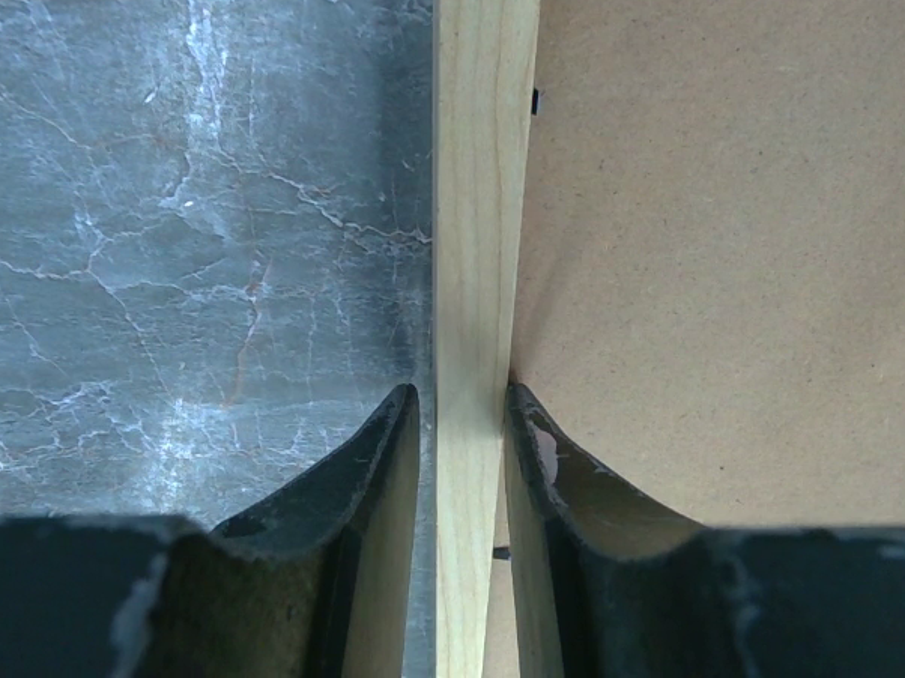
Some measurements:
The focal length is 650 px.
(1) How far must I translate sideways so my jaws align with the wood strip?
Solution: Right by 0.2 centimetres.
